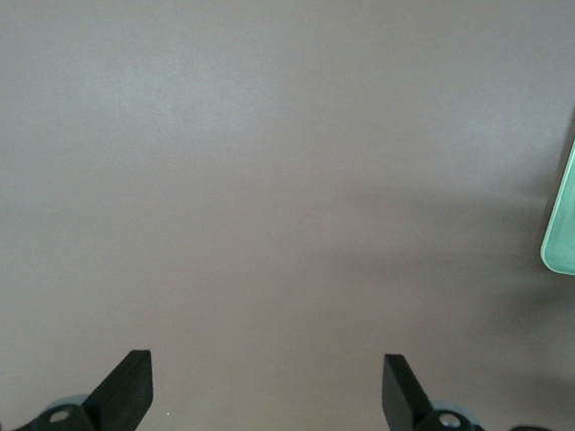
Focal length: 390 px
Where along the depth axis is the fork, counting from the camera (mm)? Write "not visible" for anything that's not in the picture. not visible
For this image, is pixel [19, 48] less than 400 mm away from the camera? nope
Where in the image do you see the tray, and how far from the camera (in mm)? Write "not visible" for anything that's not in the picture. [573, 225], 557 mm
